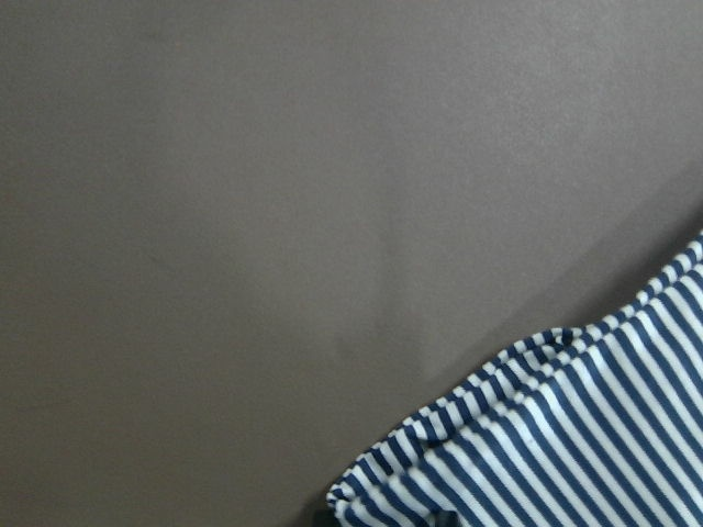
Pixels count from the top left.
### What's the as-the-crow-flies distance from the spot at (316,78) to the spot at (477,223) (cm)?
7.1

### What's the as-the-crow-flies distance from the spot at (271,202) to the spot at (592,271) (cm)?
11.3

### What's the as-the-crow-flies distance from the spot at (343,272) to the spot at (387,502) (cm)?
7.1

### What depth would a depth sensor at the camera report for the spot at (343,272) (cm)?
16.5

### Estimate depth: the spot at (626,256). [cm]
18.1

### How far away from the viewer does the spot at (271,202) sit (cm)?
16.2

